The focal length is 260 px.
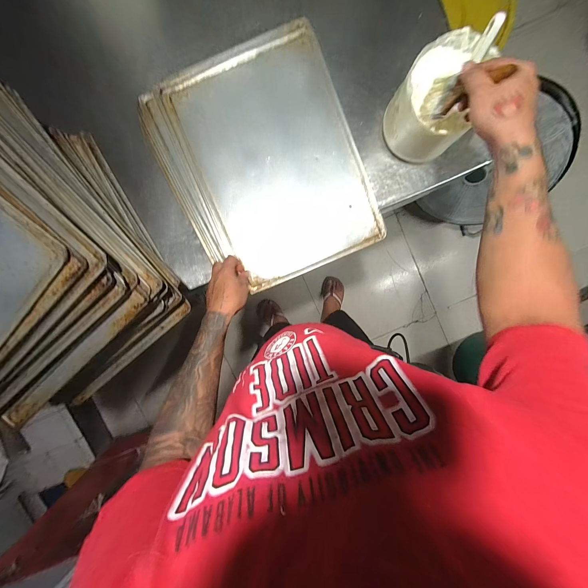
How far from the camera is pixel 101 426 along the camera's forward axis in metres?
1.446

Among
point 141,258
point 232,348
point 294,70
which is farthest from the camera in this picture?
point 232,348

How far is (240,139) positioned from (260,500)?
0.604m

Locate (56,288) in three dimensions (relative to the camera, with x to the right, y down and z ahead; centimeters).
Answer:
(-33.0, -0.8, 35.8)

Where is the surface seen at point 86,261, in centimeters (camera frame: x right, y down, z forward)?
(-29.2, -4.6, 36.2)

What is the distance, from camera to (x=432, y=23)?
1.854 feet

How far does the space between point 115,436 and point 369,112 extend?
1.908m

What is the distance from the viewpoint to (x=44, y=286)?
0.349 metres

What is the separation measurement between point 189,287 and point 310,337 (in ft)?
1.226

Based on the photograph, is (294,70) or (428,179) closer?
(294,70)

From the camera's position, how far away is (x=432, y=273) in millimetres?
1395

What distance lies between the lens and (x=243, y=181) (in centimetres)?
55.2

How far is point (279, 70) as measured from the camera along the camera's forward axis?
52.9 cm

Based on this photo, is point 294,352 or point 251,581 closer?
point 251,581

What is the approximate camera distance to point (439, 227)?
130.7 centimetres

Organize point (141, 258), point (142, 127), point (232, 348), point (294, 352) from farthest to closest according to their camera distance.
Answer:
point (232, 348) > point (142, 127) > point (141, 258) > point (294, 352)

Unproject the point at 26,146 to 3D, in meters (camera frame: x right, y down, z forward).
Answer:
(-0.437, -0.242, 0.421)

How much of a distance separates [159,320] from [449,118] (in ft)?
2.256

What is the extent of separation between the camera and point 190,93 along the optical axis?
534 millimetres

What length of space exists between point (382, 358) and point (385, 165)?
49.1cm

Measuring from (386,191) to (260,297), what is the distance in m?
0.930

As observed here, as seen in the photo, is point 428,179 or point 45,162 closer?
point 45,162

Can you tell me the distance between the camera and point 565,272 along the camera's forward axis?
0.974 ft
